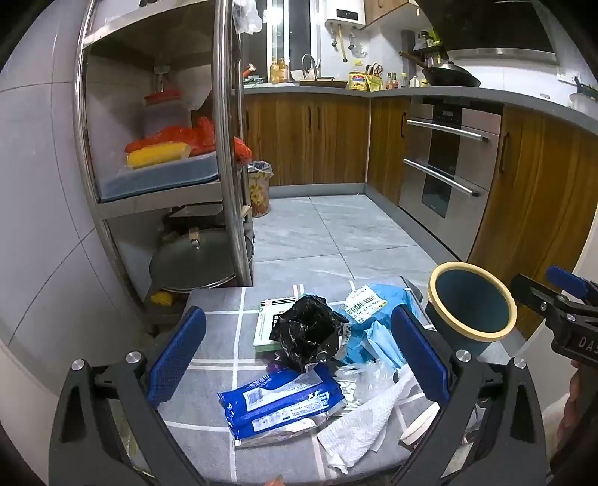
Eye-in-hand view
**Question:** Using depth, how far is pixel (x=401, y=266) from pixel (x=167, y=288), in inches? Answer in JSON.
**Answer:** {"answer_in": 35.8}

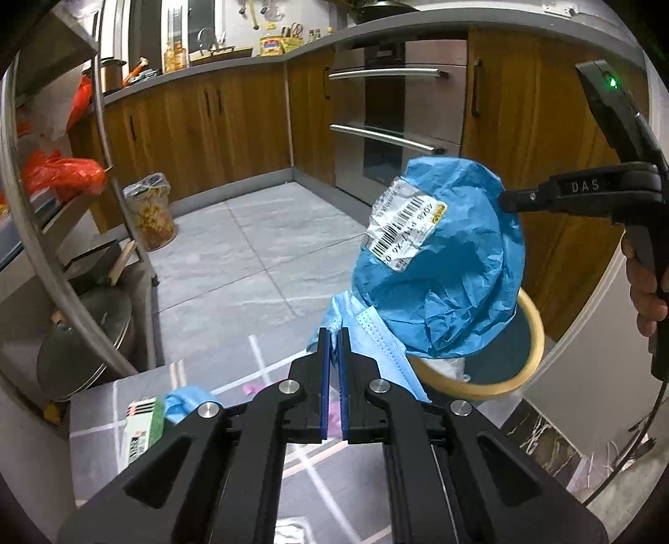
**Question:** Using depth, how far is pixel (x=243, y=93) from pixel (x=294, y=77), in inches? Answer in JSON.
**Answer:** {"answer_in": 10.9}

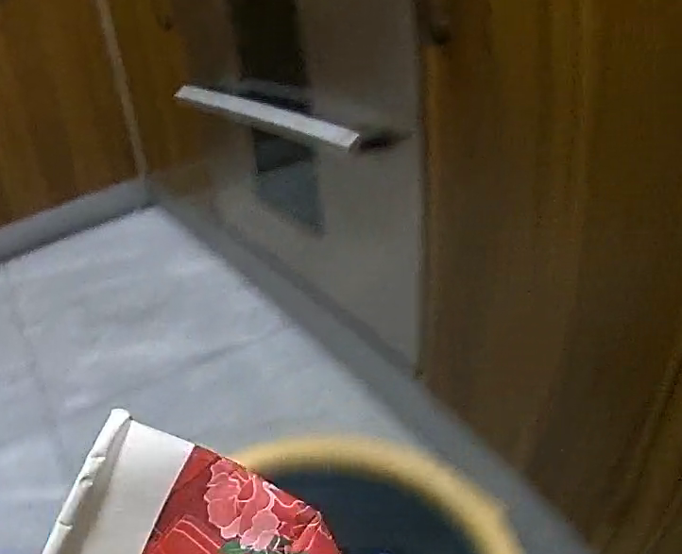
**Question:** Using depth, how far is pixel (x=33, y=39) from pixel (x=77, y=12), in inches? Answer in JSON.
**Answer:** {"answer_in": 5.0}

